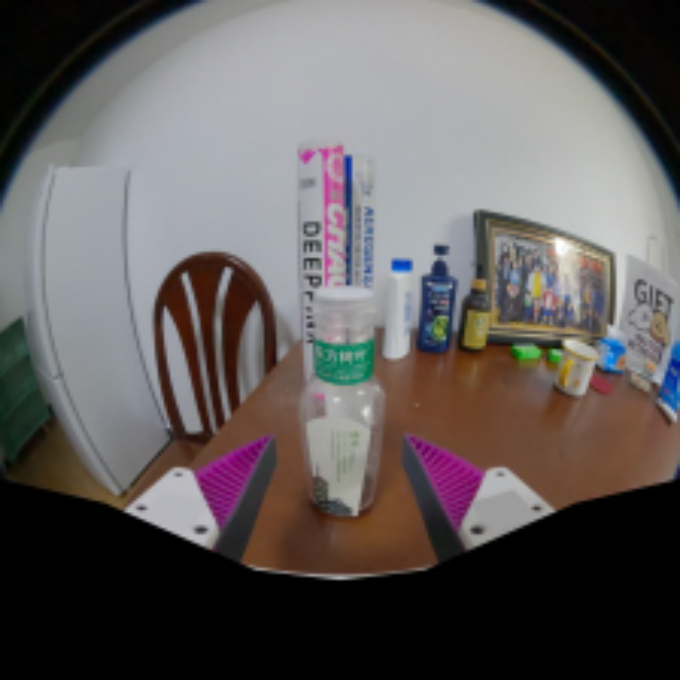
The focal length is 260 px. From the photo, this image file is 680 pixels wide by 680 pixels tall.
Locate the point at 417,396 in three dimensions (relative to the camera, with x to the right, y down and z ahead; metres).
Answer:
(0.122, 0.093, 0.410)

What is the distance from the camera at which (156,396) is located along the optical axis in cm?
100.2

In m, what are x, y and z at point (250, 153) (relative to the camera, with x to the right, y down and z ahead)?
(-0.273, -0.555, 0.613)

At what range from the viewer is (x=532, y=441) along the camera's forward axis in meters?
0.276

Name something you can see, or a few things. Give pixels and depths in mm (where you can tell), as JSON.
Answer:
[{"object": "dark blue bottle", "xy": [441, 302], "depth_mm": 522}, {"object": "white carton", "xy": [651, 305]}, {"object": "smaller dark bottle", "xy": [478, 311], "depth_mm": 529}, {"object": "white bottle", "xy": [399, 311], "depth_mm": 508}, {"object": "wooden chair", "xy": [210, 329], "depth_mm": 660}, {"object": "white cabinet", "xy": [95, 305]}]

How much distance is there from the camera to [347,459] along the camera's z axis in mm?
175

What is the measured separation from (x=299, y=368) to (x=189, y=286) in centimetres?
47.6

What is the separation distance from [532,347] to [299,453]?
1.958 feet

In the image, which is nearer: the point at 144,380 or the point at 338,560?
the point at 338,560

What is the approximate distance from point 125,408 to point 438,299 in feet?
4.187

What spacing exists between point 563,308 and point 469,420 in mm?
545

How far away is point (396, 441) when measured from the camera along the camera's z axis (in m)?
0.314

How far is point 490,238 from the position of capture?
563mm

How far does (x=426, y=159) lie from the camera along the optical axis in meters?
0.570

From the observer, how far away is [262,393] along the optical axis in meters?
0.420

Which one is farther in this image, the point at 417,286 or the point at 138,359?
the point at 138,359

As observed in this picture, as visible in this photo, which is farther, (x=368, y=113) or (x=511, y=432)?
(x=368, y=113)

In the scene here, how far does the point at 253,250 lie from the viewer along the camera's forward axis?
72.0 centimetres
